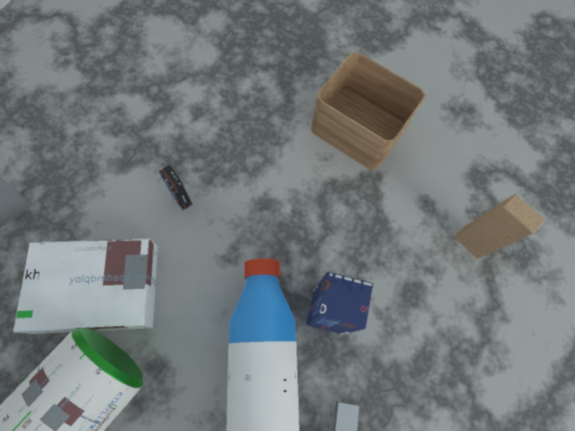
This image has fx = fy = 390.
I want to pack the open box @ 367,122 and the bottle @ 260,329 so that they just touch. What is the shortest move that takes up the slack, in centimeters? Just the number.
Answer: 13.7
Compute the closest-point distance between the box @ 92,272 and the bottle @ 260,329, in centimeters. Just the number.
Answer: 6.7
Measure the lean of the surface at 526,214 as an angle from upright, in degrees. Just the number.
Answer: 90
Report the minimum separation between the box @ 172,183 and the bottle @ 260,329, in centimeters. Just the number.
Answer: 8.1
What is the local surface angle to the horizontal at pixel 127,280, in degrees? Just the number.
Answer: 0
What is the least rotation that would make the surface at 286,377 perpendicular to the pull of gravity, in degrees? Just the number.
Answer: 41
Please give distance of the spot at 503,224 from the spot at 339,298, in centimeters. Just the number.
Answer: 15.1
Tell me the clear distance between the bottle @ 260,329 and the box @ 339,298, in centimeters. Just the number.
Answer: 1.1
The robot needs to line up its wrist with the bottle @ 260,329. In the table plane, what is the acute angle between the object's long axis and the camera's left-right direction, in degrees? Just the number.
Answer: 88
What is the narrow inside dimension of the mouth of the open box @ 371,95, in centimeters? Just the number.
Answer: 6.7
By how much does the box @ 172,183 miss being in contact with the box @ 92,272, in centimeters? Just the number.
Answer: 4.0
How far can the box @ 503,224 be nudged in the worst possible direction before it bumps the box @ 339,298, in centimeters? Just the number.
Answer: 12.0
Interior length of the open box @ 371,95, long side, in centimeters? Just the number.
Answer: 8.0
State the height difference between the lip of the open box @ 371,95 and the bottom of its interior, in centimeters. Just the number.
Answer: 5.3
